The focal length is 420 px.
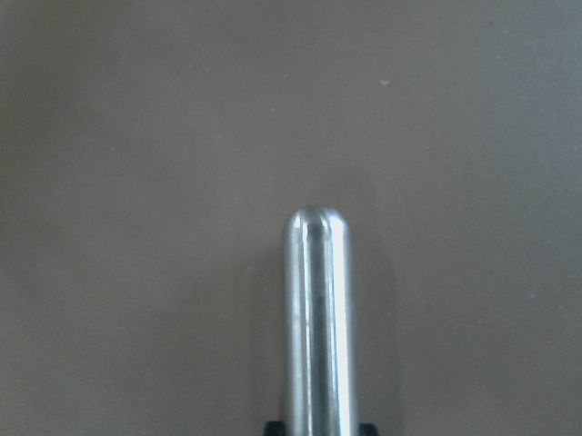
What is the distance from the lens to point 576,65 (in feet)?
0.542

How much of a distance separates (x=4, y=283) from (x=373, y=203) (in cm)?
14.9

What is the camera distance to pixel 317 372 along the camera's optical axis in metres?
0.147

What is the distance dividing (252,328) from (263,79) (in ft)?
0.322

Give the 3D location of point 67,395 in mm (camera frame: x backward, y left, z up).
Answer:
(-161, 85, -67)

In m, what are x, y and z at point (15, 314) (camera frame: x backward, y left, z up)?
(-0.165, 0.108, -0.037)

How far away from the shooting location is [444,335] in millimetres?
157

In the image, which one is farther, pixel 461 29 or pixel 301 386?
pixel 461 29

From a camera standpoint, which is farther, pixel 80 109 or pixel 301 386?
pixel 80 109

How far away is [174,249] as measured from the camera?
6.48 inches

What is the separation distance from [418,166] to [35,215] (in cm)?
15.3

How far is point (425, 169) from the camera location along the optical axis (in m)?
0.164

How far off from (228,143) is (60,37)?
0.085 metres

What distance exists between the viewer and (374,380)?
157mm

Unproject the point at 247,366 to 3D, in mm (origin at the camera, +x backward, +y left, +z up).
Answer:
(-158, 16, -55)

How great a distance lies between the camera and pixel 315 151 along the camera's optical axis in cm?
16.6

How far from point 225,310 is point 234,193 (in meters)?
0.045

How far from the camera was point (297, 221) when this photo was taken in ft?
0.529

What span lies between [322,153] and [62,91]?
110mm

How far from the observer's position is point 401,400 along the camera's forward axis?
156 mm
